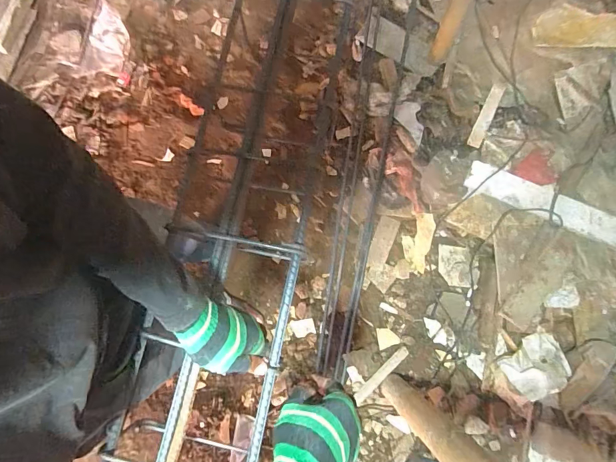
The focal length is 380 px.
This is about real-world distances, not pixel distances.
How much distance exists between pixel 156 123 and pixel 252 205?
0.480m

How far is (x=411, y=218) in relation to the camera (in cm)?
136.4

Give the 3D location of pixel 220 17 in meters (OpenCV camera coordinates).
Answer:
(-0.358, -0.870, 1.532)

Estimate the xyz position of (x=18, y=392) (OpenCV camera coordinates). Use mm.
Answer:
(-200, 112, 260)

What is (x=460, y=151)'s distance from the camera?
4.404 ft

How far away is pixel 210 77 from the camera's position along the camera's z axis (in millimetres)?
1497

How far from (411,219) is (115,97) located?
3.998 ft

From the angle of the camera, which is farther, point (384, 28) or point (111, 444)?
point (384, 28)

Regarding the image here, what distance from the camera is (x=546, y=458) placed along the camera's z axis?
1.222m

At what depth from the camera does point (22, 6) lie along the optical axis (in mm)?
1458

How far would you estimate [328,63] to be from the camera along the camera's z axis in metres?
1.539

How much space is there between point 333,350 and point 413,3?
4.652 ft

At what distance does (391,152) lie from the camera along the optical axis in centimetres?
140.1

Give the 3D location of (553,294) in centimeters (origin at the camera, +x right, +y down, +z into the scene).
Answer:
(84.0, 21.8, 128.5)

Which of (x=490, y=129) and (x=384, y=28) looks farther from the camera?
(x=384, y=28)

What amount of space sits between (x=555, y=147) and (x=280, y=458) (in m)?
1.393

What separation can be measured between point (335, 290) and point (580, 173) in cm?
92.8

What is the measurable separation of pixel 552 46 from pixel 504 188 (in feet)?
1.815

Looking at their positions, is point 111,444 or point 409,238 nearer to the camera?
point 111,444

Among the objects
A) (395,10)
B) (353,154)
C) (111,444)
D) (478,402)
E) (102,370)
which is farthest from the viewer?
(395,10)

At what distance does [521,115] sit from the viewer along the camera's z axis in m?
1.342

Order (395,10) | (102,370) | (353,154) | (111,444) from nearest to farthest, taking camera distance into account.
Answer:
1. (102,370)
2. (111,444)
3. (353,154)
4. (395,10)

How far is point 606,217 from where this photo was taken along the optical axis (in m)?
1.263
